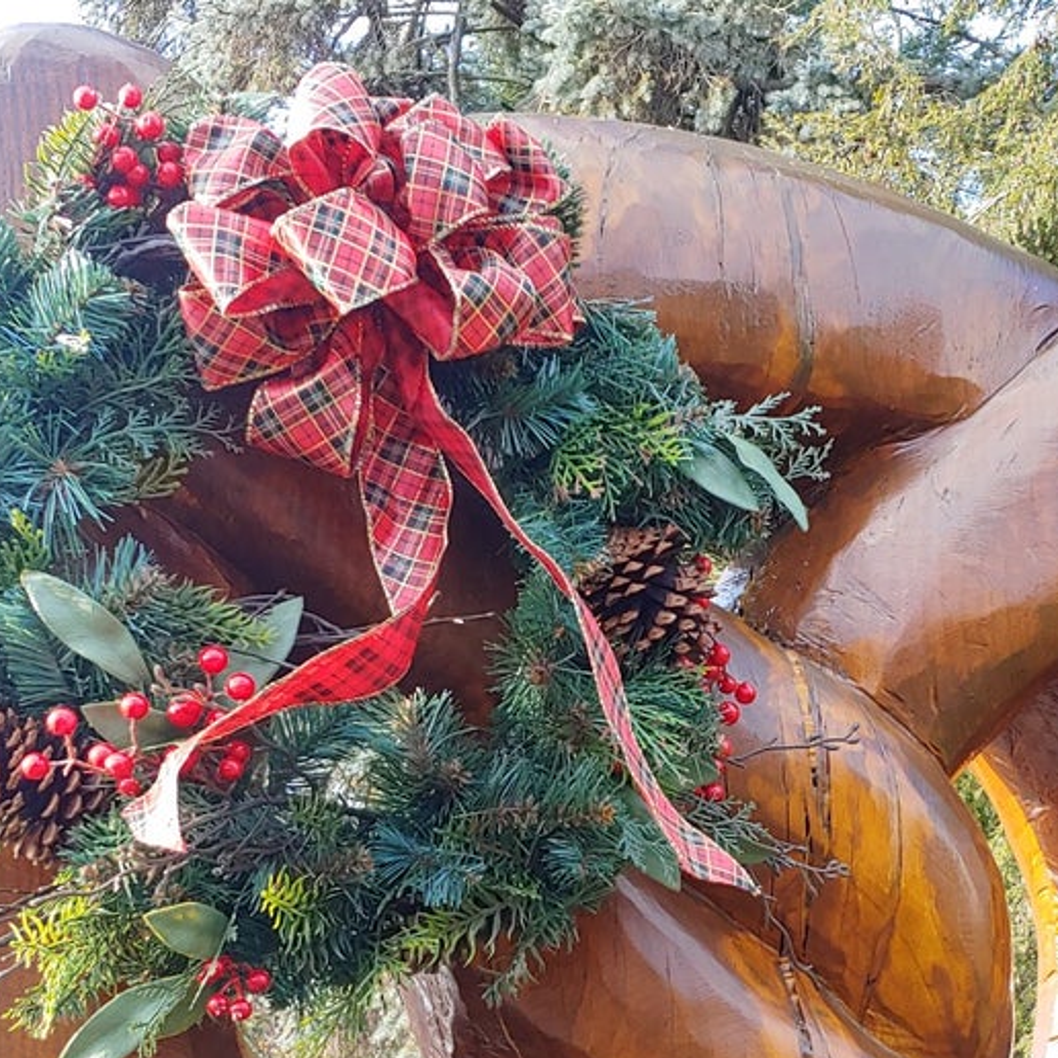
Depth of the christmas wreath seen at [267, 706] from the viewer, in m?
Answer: That's 1.614 m.
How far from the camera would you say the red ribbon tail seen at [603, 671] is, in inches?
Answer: It's roughly 66.2 in from the lens.
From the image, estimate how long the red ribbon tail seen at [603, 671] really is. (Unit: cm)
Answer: It's 33.9 cm long.
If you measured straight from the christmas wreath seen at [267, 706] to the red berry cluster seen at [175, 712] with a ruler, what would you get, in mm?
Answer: Roughly 52 mm in a straight line.
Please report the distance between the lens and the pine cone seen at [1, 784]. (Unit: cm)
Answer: The camera is 165.6 cm from the pine cone seen at [1, 784].
